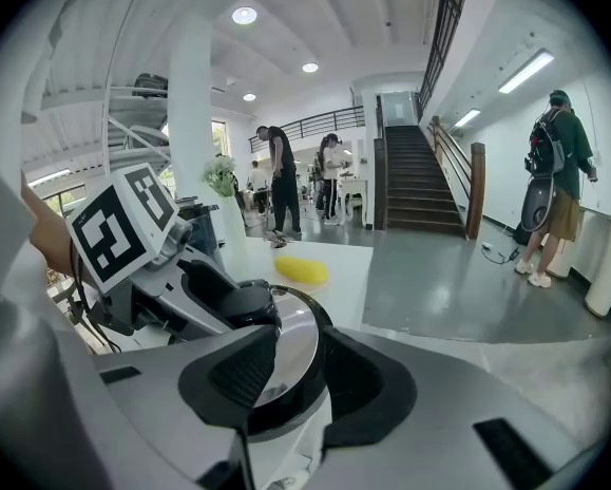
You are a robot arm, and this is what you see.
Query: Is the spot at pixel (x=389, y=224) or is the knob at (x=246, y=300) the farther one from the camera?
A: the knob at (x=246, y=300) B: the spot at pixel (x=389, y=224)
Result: B
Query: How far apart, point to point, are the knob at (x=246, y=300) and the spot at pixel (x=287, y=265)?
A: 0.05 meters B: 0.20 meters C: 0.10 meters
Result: B
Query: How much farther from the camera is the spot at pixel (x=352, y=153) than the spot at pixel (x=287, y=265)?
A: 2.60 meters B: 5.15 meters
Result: B
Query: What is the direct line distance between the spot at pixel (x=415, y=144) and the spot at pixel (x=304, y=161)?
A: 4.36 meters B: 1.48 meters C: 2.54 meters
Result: A
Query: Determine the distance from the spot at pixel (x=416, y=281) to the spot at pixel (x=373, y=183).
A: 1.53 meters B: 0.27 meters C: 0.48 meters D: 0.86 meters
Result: A
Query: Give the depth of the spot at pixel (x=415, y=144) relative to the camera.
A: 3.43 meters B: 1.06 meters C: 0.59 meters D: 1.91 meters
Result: A
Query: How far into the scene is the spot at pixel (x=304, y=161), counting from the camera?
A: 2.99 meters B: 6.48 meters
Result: B
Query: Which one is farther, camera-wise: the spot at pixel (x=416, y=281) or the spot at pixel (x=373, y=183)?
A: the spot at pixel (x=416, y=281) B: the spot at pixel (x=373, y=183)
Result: B
